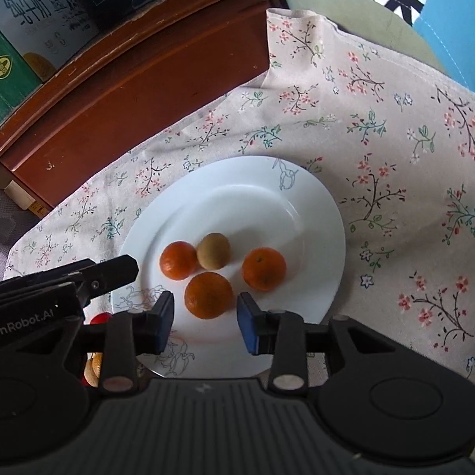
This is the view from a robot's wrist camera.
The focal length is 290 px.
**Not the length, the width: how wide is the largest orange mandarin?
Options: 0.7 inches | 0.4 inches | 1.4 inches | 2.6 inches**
1.4 inches

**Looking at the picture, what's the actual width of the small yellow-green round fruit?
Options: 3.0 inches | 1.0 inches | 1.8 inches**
1.0 inches

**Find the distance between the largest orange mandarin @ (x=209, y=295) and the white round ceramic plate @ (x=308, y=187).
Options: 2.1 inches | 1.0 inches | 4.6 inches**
4.6 inches

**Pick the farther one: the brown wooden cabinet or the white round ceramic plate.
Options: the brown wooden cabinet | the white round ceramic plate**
the brown wooden cabinet

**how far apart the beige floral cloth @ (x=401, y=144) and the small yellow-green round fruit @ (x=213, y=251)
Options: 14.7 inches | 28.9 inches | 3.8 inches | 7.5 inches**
7.5 inches

